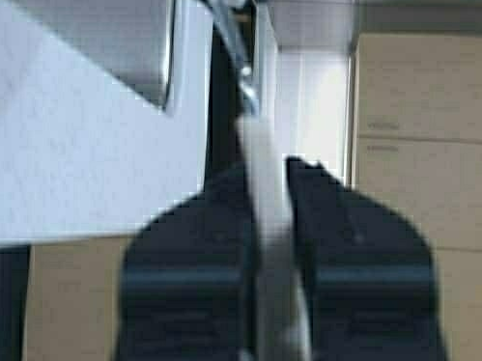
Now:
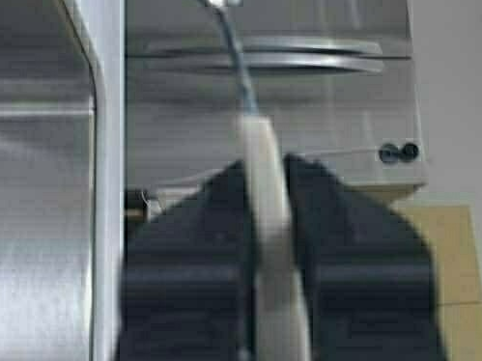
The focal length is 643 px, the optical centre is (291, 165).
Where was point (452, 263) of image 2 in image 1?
out of view
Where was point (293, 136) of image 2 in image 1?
out of view
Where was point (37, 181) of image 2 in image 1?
out of view
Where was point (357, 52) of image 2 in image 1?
out of view
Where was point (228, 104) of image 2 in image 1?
out of view
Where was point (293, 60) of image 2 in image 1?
out of view
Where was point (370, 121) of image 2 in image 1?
out of view
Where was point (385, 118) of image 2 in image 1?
out of view
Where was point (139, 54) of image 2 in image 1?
out of view
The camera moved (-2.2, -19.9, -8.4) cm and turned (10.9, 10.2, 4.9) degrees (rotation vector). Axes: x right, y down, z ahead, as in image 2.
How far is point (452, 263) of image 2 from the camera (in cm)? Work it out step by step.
Match in image 1: out of view, so can't triangulate
Depth: about 223.1 cm
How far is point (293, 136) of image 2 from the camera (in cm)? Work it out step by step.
Match in image 1: out of view, so can't triangulate
Depth: about 192.0 cm
